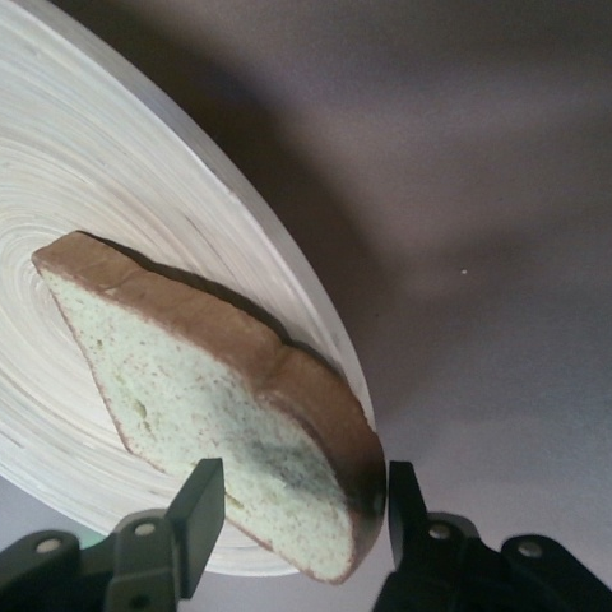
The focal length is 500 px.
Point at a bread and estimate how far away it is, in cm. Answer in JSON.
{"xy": [198, 381], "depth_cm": 15.5}
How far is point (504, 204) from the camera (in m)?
0.136
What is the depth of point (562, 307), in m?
0.148
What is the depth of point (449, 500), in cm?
22.4
